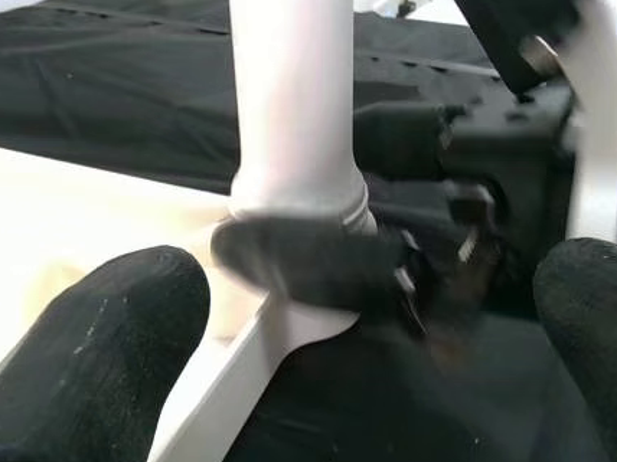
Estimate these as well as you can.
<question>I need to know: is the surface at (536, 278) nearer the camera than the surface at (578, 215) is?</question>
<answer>Yes</answer>
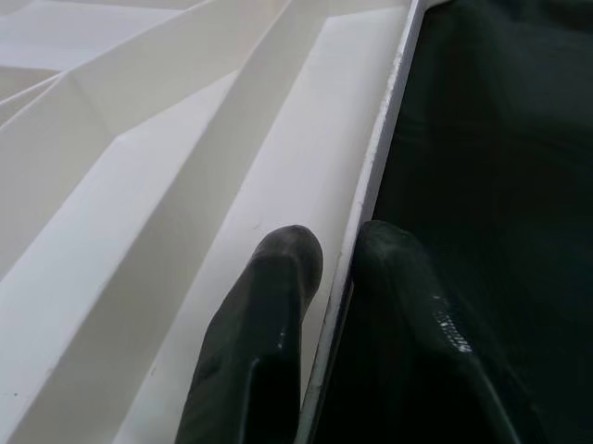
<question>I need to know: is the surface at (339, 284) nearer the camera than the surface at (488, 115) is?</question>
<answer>Yes</answer>
